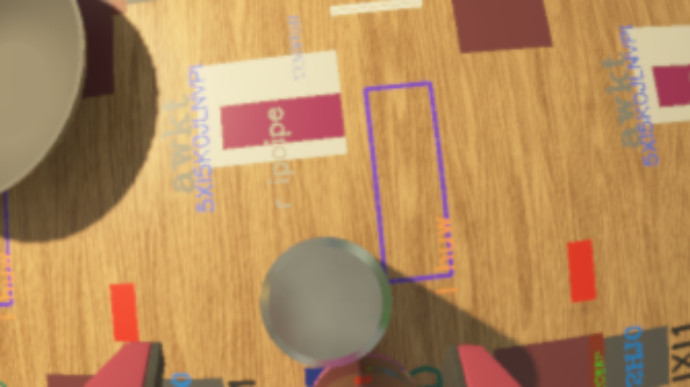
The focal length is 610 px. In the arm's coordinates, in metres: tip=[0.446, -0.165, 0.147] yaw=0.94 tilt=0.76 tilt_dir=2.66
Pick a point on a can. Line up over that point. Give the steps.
Can: pixel (326, 301)
Where the gripper would land if lowered straight down: (326, 306)
Error right in the image ~ 0.000 m
Error up in the image ~ 0.001 m
Image right, in the arm's axes = (cos(yaw), sin(yaw)) = (cos(0.94), sin(0.94)) = (0.590, 0.808)
Image up, in the arm's axes = (-sin(yaw), cos(yaw)) = (-0.808, 0.590)
Move = error right * image right + error up * image up = 0.000 * (0.590, 0.808) + 0.001 * (-0.808, 0.590) = (-0.001, 0.001) m
Target = tip + move = (0.446, -0.165) + (-0.001, 0.001) = (0.445, -0.164) m
Length of the move = sqrt((-0.001)**2 + 0.001**2) = 0.001 m
Lined up to begin with (within 0.02 m)? 0.001 < 0.02, so yes
